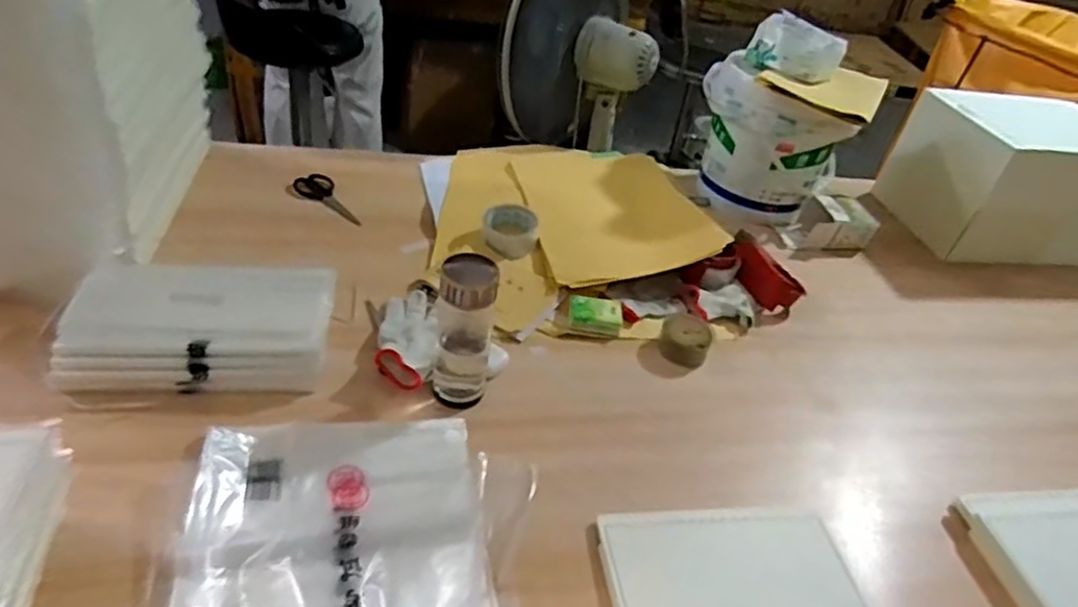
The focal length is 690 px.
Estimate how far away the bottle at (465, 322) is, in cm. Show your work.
Endpoints: (471, 254), (453, 407)
Actual size ~ 18.6 cm
Size in the image = sqrt((471 - 453)**2 + (407 - 254)**2) = 154 px
Distance from the camera = focal length * actual size / size in the image = 690 * 18.6 / 154 = 83.3 cm
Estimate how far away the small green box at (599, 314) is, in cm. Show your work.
Endpoints: (568, 313), (623, 321)
Actual size ~ 8.3 cm
Size in the image = sqrt((623 - 568)**2 + (321 - 313)**2) = 56 px
Distance from the camera = focal length * actual size / size in the image = 690 * 8.3 / 56 = 102.3 cm
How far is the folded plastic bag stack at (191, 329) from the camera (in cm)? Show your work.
Endpoints: (56, 327), (328, 329)
Actual size ~ 33.1 cm
Size in the image = sqrt((328 - 56)**2 + (329 - 327)**2) = 272 px
Distance from the camera = focal length * actual size / size in the image = 690 * 33.1 / 272 = 84.0 cm
